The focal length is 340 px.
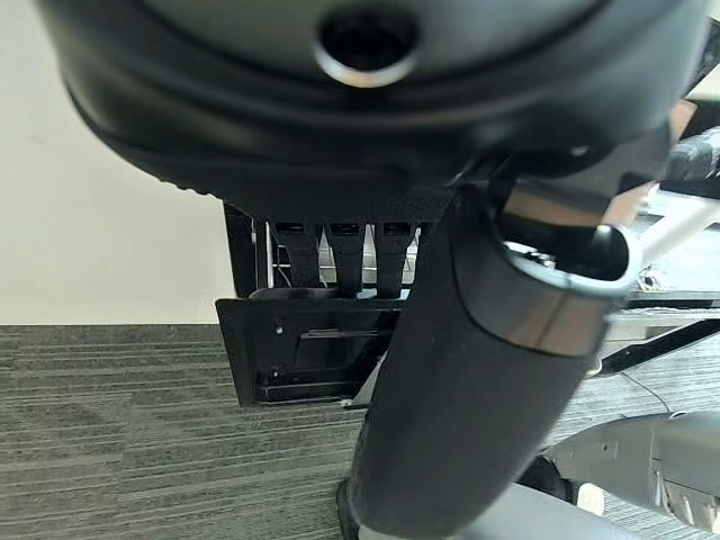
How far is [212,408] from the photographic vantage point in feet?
2.302

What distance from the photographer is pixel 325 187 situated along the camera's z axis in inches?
2.45

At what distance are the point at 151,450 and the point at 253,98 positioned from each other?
0.798 meters

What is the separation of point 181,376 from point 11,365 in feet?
0.980

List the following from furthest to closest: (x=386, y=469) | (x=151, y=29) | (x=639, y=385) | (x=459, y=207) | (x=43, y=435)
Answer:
(x=639, y=385), (x=43, y=435), (x=386, y=469), (x=459, y=207), (x=151, y=29)

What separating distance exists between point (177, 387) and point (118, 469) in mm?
162

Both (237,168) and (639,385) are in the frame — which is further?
(639,385)

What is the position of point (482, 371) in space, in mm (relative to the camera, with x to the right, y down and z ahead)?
(20, 17, 64)

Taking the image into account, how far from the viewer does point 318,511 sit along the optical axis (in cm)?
67.3

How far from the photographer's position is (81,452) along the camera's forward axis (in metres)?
0.612

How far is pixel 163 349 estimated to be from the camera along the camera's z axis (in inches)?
28.61

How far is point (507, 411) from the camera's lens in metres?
0.067

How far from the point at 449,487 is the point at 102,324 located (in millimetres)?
869

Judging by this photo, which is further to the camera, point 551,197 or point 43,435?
point 43,435

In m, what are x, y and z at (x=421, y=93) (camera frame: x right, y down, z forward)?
(0.006, -0.027, 0.048)

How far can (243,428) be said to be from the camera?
0.702 meters

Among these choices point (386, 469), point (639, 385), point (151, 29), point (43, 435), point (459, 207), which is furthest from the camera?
point (639, 385)

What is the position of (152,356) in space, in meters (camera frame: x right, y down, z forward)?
(-0.469, 0.154, 0.715)

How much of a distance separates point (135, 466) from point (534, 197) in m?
0.817

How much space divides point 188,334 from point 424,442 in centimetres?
80.0

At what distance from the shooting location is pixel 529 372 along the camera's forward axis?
61 mm

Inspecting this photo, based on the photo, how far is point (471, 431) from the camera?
0.073 m

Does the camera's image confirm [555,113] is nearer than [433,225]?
Yes
